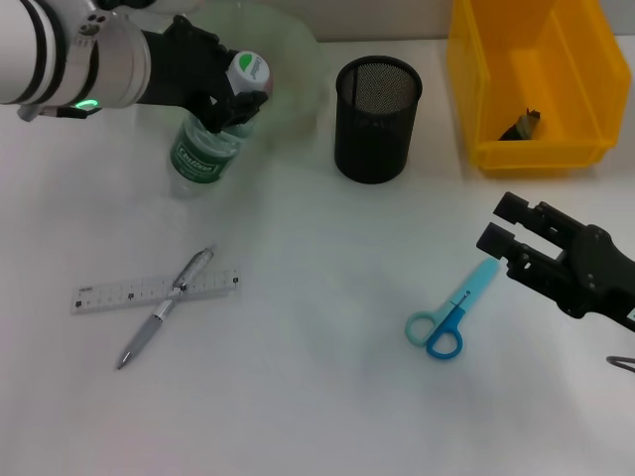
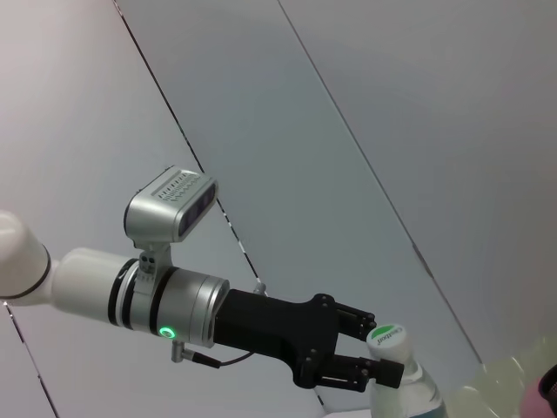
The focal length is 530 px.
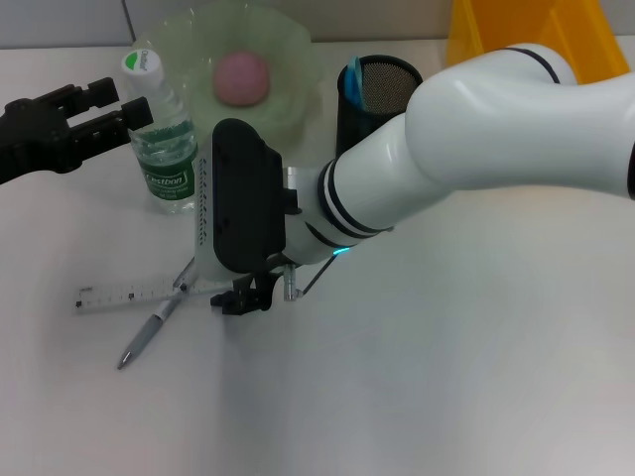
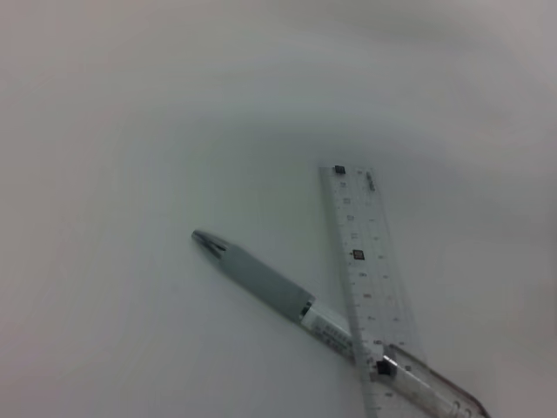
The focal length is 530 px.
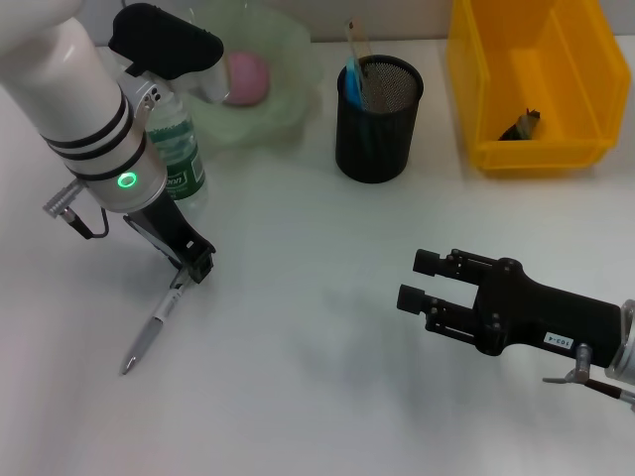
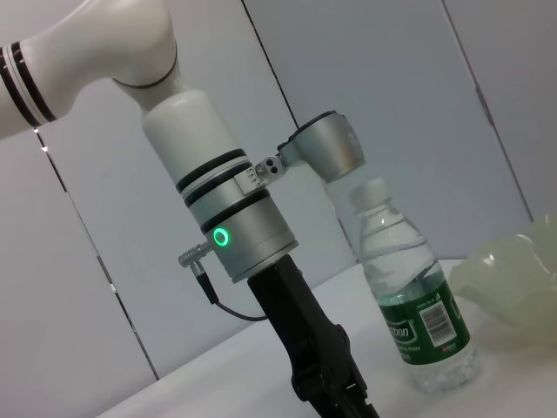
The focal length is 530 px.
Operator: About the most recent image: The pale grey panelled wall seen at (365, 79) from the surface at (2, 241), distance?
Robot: Best guess: 56.6 cm.
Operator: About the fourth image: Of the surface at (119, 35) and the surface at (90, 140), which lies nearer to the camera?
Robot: The surface at (90, 140) is nearer the lens.
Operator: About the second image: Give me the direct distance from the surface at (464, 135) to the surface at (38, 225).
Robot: About 67.6 cm apart.
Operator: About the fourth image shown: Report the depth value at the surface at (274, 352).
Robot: It's roughly 20.1 cm from the lens.
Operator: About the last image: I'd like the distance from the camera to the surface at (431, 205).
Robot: Roughly 74.0 cm.
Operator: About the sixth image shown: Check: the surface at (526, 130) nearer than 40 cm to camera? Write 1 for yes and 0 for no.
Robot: 0
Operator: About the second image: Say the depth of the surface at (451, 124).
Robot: Its depth is about 57.8 cm.
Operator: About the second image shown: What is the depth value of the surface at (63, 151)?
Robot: Its depth is about 92.7 cm.
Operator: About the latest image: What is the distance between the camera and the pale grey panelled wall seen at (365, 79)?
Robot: It's roughly 74.5 cm from the lens.
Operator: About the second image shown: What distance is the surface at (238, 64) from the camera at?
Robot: About 83.3 cm.
